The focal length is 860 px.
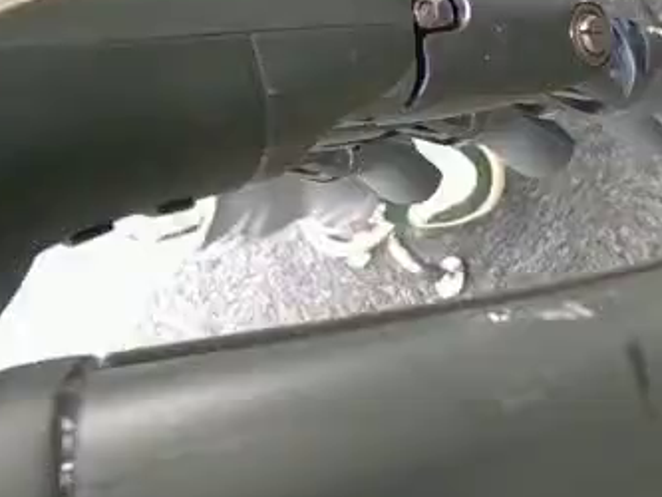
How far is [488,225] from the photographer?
36.81 inches

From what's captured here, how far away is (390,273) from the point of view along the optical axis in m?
1.06

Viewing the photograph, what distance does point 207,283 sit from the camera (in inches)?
56.79

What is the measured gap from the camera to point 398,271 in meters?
1.04
